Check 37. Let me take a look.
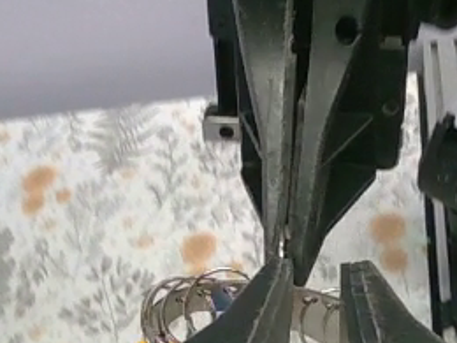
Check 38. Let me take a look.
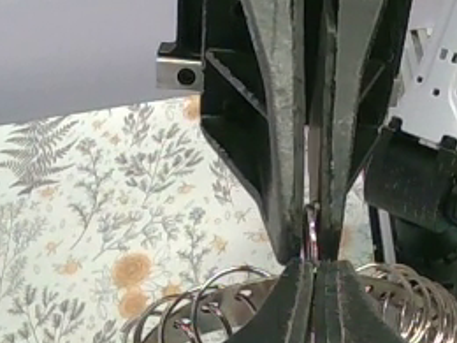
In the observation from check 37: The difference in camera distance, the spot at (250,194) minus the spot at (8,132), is -73 cm.
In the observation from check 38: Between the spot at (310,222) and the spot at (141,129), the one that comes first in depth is the spot at (310,222).
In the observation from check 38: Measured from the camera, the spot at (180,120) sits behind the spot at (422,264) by 23 cm.
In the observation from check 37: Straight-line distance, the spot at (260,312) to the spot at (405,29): 17 cm.
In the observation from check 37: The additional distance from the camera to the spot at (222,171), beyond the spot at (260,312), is 71 cm.
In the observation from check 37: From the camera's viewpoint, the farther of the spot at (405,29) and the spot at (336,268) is the spot at (336,268).
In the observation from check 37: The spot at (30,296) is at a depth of 77 cm.
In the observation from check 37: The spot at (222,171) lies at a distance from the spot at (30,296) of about 25 cm.
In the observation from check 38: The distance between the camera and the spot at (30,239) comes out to 76 cm.
